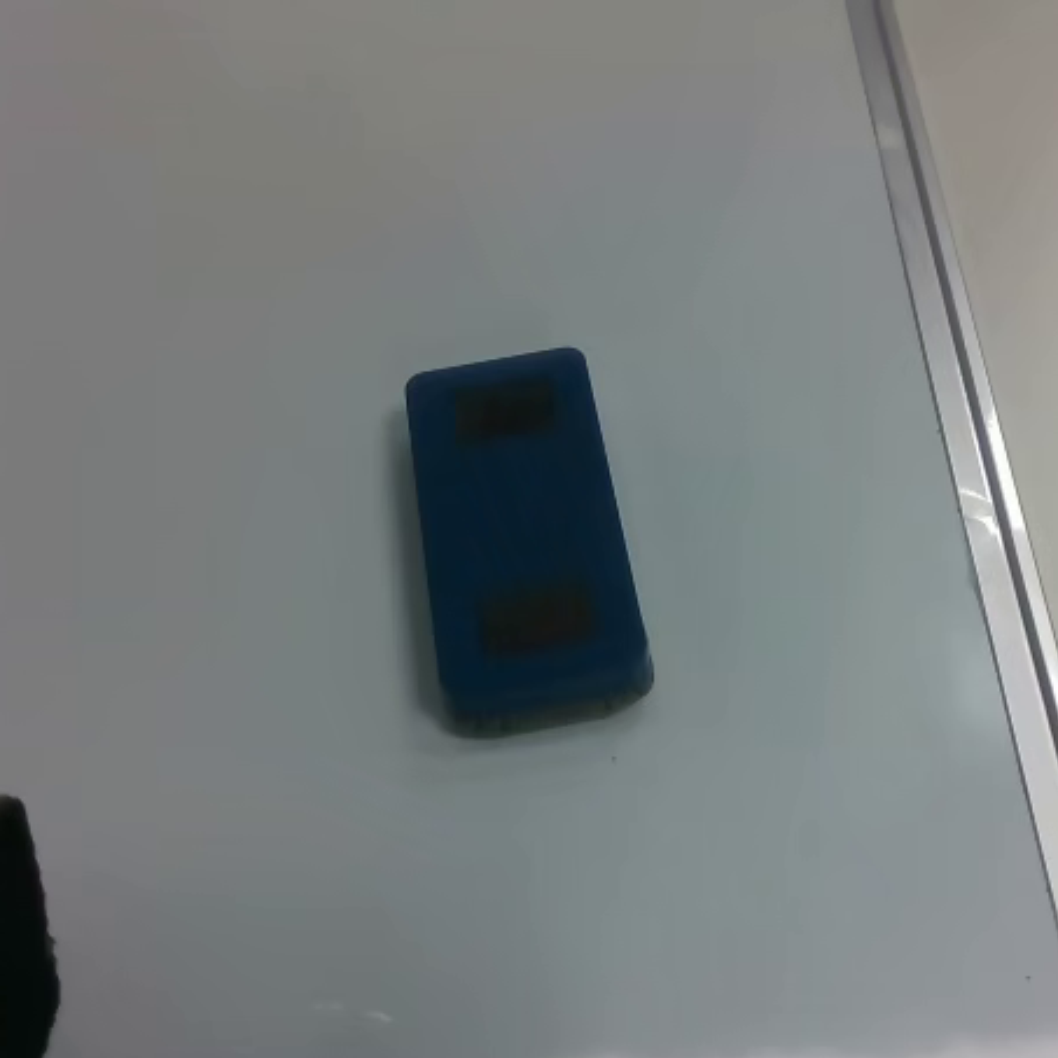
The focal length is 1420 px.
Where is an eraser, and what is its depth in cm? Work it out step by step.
Location: (524, 533)
Edges: (424, 560), (619, 524)
Size in the image = √((619 - 424)² + (560 - 524)²) = 198 px
Physical size ≈ 5.5 cm
Distance = focal length · physical size / size in the image = 1420 · 5.5 / 198 = 39.4 cm
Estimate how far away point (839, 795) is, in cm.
37.7
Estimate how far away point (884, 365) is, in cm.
46.9
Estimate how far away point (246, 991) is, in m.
0.34
